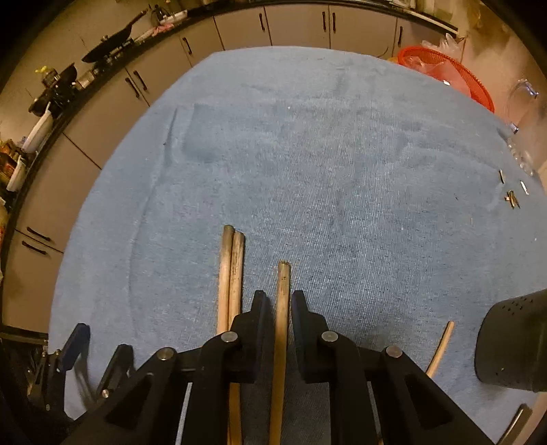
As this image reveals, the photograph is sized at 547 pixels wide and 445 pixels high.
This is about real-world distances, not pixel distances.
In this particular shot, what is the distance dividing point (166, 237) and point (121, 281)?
6.2 centimetres

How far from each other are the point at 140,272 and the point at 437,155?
0.294m

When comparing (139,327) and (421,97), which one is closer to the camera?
(139,327)

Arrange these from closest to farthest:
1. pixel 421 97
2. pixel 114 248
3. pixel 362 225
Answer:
pixel 362 225 < pixel 114 248 < pixel 421 97

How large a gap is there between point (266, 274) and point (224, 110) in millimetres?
190

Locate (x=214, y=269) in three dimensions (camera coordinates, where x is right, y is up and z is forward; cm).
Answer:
(-4.3, -1.9, 14.1)

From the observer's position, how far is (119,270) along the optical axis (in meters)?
0.150

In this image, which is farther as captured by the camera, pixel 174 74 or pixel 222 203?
pixel 174 74

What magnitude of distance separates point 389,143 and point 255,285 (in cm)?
17.1

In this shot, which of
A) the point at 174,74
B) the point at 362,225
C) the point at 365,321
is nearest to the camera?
the point at 365,321

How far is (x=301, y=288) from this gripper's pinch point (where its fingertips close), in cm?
1.6

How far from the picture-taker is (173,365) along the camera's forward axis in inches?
2.43

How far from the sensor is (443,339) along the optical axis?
0.332 ft

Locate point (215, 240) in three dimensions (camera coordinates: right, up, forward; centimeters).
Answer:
(-4.4, 0.1, 14.8)

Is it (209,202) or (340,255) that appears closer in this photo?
(340,255)

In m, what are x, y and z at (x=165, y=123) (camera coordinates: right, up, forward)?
(-0.142, 0.151, 0.211)

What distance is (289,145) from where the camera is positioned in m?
0.169

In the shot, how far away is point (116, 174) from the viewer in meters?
0.195

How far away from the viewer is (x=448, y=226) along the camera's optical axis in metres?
0.129

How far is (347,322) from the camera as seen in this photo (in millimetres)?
119

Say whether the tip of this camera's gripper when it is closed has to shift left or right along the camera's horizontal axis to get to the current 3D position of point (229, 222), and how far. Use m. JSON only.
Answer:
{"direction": "left", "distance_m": 0.035}

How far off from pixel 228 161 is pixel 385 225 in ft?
0.455

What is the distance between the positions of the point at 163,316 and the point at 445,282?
211 millimetres

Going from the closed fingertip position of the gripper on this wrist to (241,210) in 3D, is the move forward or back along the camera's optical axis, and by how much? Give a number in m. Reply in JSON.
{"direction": "forward", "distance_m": 0.024}

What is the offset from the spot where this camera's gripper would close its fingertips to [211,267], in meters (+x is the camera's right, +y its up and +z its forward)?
(-0.047, 0.019, 0.012)

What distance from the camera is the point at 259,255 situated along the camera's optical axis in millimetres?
140

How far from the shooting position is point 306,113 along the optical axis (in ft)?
0.599
